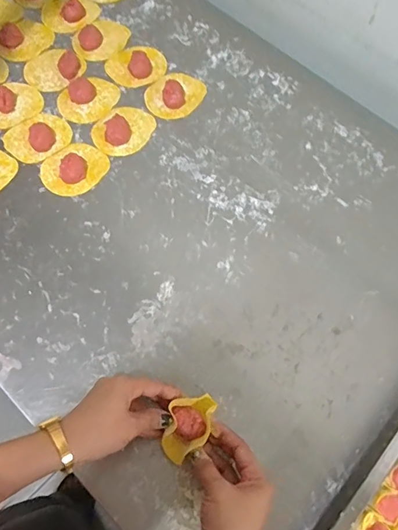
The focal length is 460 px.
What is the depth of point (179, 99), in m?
0.639
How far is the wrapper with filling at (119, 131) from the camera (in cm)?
62.8
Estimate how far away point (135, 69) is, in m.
0.672
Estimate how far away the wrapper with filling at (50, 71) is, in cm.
67.1
